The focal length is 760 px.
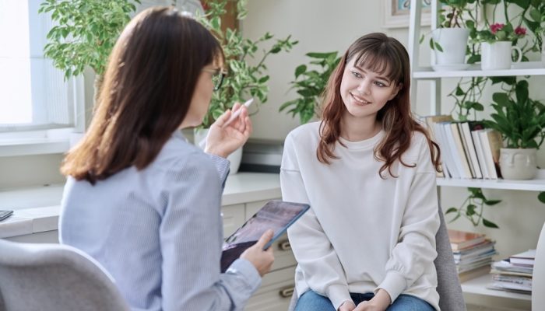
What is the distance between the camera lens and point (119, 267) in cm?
117

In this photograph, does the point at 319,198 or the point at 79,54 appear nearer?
the point at 319,198

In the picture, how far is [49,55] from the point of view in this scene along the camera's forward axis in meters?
2.51

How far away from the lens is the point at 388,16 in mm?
2943

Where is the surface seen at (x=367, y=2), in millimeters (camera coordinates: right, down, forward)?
(380, -609, 3020)

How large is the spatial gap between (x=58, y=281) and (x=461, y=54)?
179 cm

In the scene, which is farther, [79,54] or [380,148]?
[79,54]

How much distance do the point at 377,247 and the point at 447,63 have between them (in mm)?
878

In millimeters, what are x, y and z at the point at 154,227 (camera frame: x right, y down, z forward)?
(-179, 109, 1149)

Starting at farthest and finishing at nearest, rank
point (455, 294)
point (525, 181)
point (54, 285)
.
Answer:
point (525, 181)
point (455, 294)
point (54, 285)

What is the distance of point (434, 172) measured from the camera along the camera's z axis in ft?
6.44

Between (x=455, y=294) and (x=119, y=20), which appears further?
(x=119, y=20)

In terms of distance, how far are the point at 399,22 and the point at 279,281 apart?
1.09 meters

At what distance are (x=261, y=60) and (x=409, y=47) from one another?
2.77 feet

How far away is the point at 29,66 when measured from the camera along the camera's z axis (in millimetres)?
2656

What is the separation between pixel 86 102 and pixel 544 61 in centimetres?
162

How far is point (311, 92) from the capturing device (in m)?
2.94

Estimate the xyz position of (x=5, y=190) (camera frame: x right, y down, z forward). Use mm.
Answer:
(-888, 118, 2527)

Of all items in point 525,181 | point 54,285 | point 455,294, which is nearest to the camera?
point 54,285

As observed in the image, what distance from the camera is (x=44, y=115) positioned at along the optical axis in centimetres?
274

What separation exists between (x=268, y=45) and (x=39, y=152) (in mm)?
1143

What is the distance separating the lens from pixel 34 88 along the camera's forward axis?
2.69m

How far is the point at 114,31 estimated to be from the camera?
2502mm
